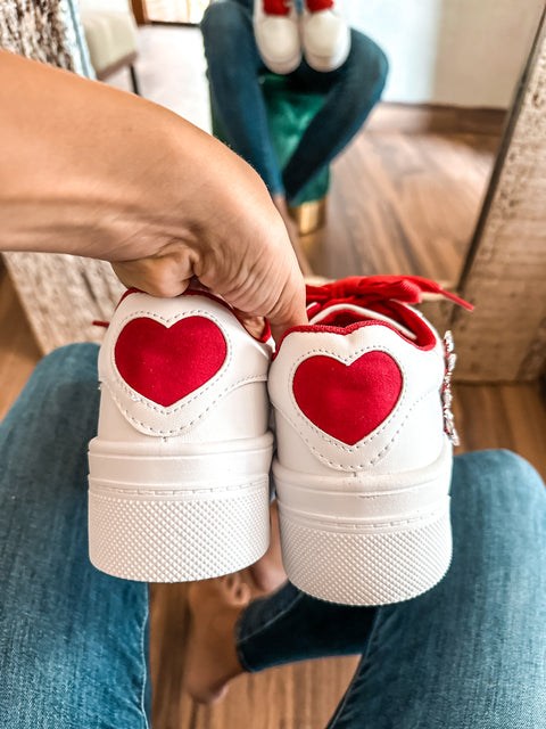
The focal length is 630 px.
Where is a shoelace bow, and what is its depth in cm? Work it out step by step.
Location: (379, 291)
Edge pixels: (307, 291), (471, 304)
Size in the image = √((471 - 307)² + (304 - 291)²) = 165 px
True size ≈ 8.5 cm
Distance = focal length · true size / size in the image = 630 · 8.5 / 165 = 32.5 cm
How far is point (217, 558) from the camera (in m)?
0.279
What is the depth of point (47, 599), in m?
0.306
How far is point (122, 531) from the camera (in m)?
0.280
